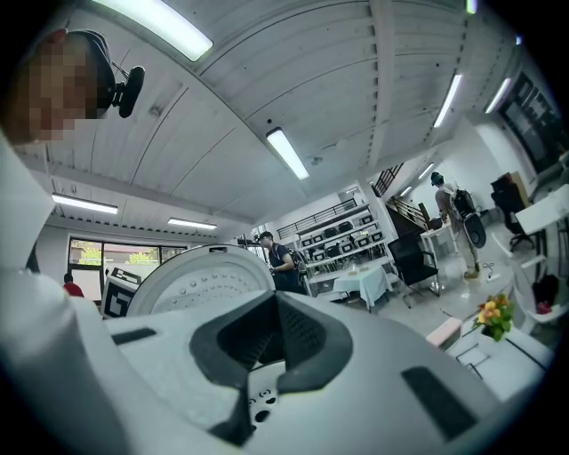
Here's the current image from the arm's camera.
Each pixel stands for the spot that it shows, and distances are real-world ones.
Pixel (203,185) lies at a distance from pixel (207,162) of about 0.55 metres.
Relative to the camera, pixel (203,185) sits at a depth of 2.17 metres.
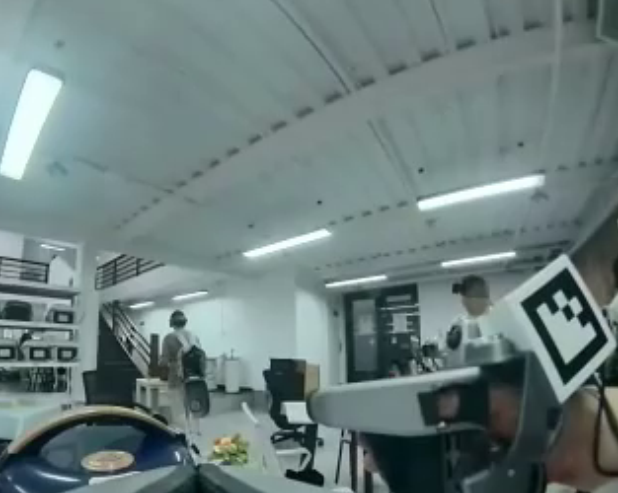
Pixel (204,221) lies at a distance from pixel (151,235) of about 0.87 metres.
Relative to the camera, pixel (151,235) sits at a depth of 3.87 metres.
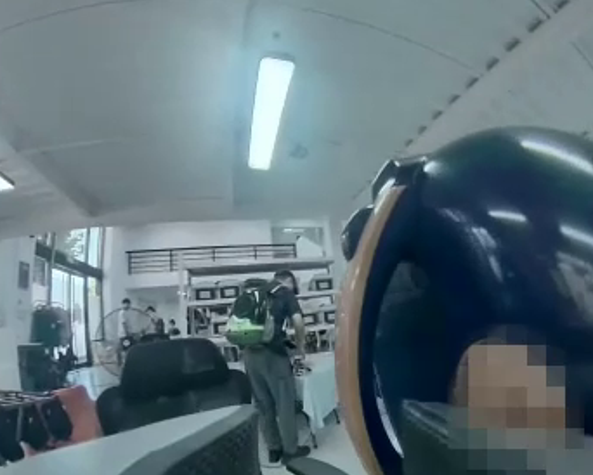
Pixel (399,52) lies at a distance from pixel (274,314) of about 2.12 metres.
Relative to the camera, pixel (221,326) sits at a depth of 2.84 metres.
